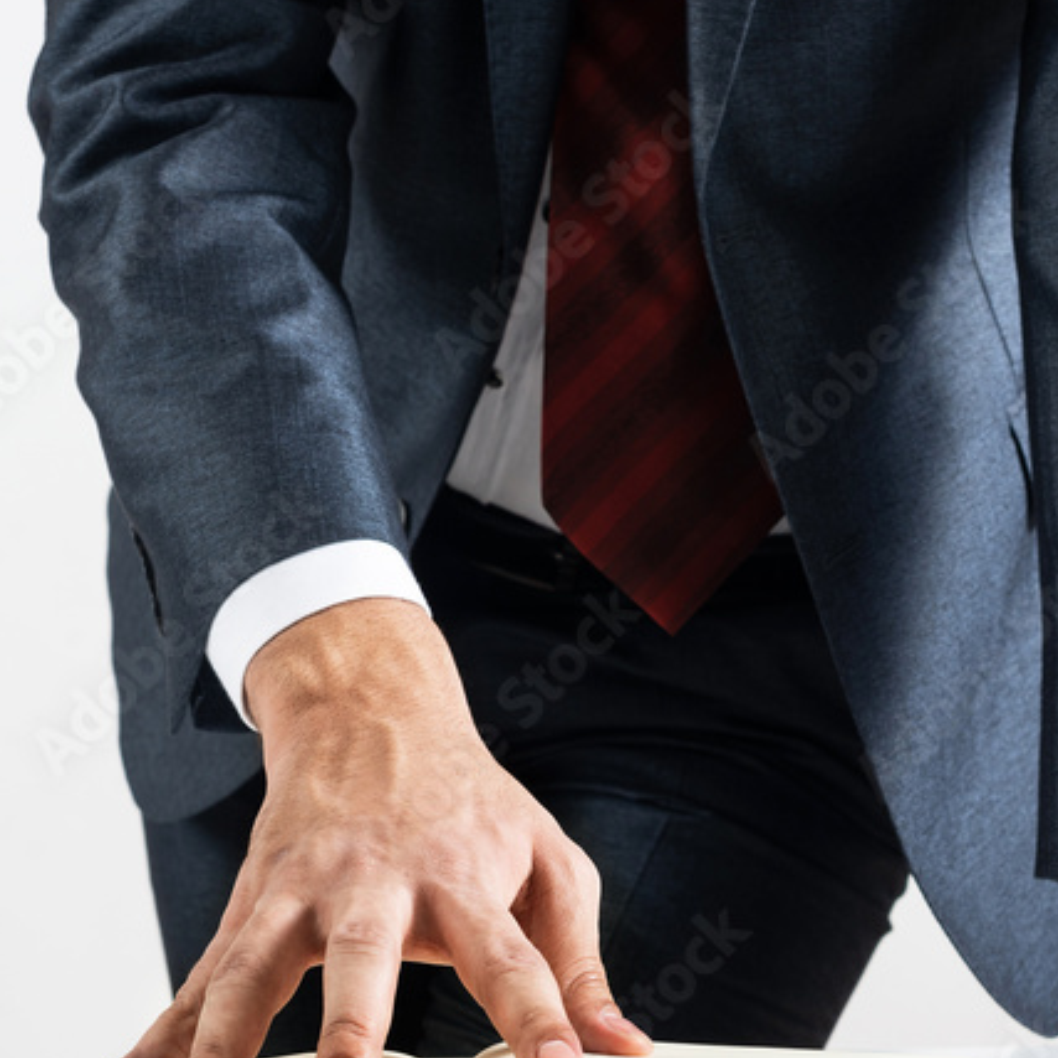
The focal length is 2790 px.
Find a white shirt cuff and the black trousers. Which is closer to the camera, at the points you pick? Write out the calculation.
White shirt cuff: at (301, 600), depth ≈ 85.2 cm
Black trousers: at (638, 791), depth ≈ 108.6 cm
Compare the depths: 85.2 < 108.6
Closer to the camera: white shirt cuff
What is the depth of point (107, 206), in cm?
91.3
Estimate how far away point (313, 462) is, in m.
0.858
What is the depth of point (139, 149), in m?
0.931
